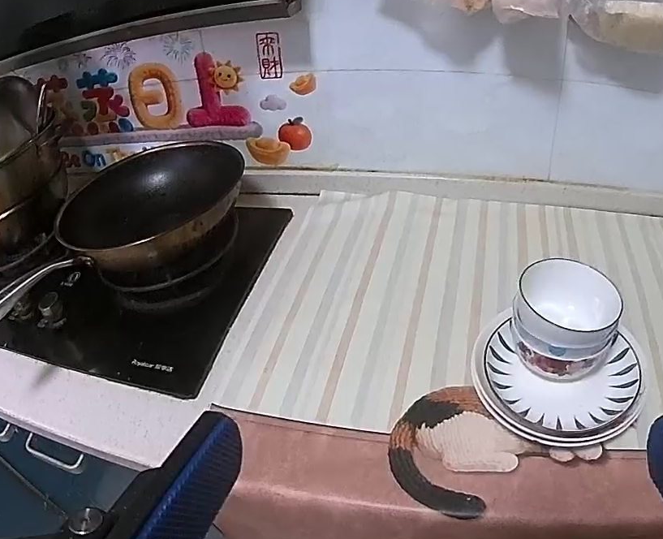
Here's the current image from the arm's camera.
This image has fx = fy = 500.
Can you tell how far the black wok at <151, 209> is from the camera, in inches? Use a full sentence.
Answer: The image puts the black wok at <151, 209> at a depth of 31.6 in.
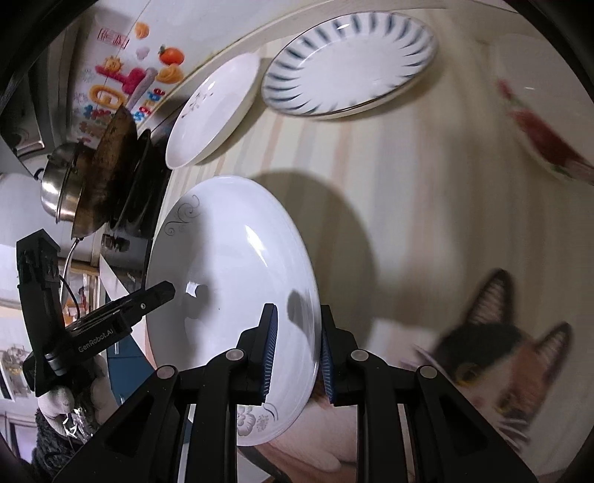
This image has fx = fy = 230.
Can you tell how far the spot at pixel <362, 167> is from the camera, in inches? Use a full sentence.
Answer: The image puts the spot at pixel <362, 167> at a depth of 6.1 in.
